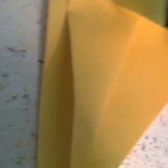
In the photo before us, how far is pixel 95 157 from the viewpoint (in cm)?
11.0

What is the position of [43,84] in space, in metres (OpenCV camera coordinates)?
(-0.015, 0.000, 0.093)

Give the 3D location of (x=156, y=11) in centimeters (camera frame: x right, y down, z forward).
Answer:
(2.4, -2.4, 7.6)

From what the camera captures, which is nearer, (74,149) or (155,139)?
(74,149)

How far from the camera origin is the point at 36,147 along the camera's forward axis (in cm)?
9.4

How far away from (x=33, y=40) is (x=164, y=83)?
78 mm

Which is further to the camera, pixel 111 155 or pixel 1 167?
pixel 111 155

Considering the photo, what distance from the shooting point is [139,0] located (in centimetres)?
8.4

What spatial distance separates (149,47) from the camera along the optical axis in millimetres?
122

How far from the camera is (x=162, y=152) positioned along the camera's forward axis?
0.137 metres

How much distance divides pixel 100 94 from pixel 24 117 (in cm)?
3.5

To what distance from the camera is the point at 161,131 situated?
13.5 centimetres

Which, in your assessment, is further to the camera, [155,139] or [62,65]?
[155,139]

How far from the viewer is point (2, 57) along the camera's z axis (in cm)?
8.5

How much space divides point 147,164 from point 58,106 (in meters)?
0.069

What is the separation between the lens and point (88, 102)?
0.105m
